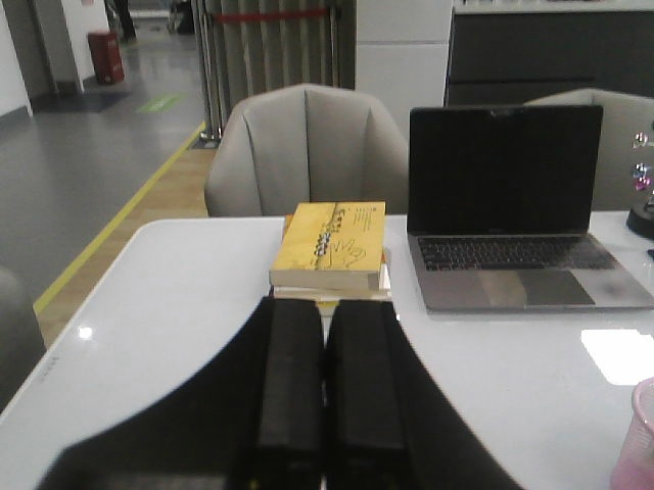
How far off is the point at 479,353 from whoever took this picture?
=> around 591 millimeters
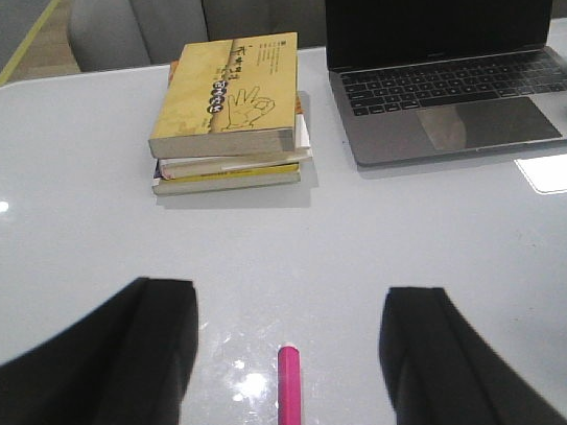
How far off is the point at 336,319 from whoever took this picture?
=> around 407 millimeters
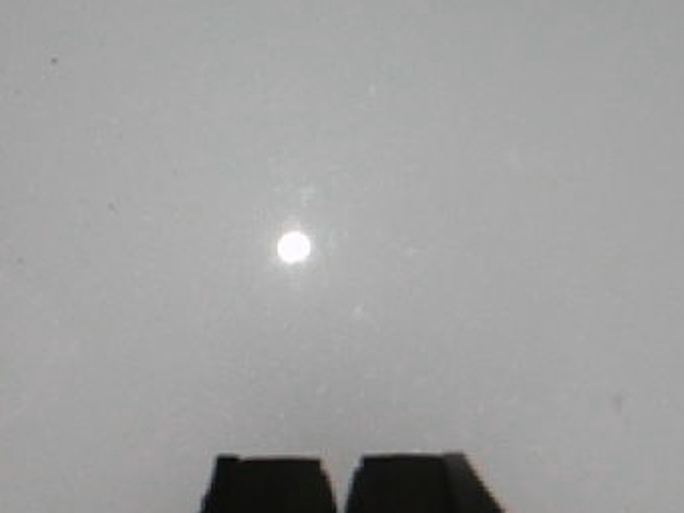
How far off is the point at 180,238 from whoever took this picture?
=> around 396 millimeters
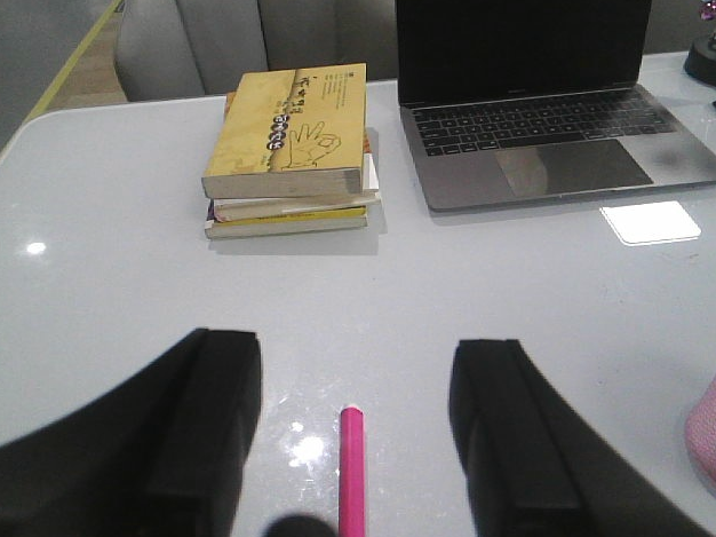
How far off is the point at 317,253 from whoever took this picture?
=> around 513 millimeters
